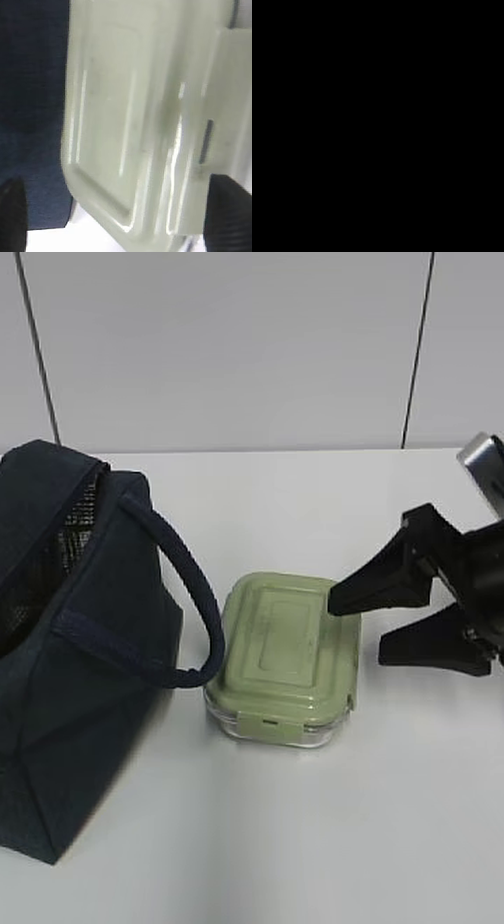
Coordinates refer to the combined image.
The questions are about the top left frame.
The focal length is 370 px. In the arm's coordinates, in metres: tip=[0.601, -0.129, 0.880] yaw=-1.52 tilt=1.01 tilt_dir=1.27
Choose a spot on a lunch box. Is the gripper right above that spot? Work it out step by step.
Lunch box: at (147, 99)
Going straight down, the gripper lands at: (215, 177)
Error right in the picture: about -0.022 m
Error up in the picture: about 0.030 m
Picture right, in the arm's axes = (cos(yaw), sin(yaw)) = (cos(-1.52), sin(-1.52)) = (0.051, -0.999)
Picture up, in the arm's axes = (-sin(yaw), cos(yaw)) = (0.999, 0.051)
Move = error right * picture right + error up * picture up = -0.022 * (0.051, -0.999) + 0.030 * (0.999, 0.051) = (0.029, 0.024) m
New position = tip + move = (0.601, -0.129) + (0.029, 0.024) = (0.630, -0.105) m
Length of the move = sqrt(0.029^2 + 0.024^2) = 0.038 m
Lined up (within 0.02 m)? 0.038 >= 0.02, so no
